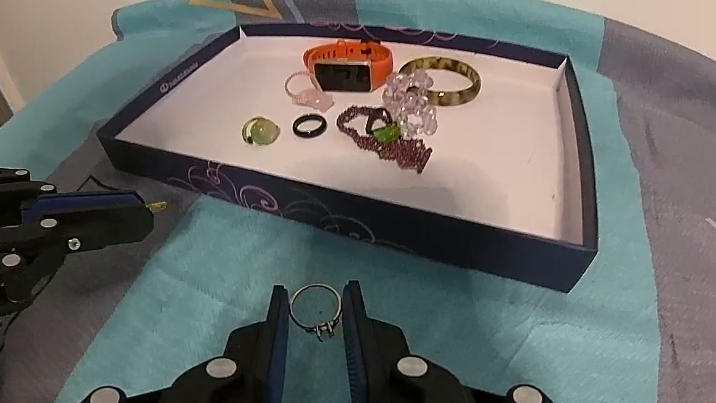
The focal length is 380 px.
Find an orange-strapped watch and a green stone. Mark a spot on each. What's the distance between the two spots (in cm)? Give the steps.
Orange-strapped watch: at (343, 64), depth ≈ 25.3 cm
Green stone: at (388, 134), depth ≈ 21.3 cm
Gap across the image ≈ 6.2 cm
Depth gap = 25.3 - 21.3 = 4.0 cm
Straight-line distance = √(gap across the image² + depth gap²) = √(6.2² + 4.0²) = 7.4 cm
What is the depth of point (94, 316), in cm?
16.7
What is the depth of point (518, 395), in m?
0.064
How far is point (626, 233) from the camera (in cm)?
14.8
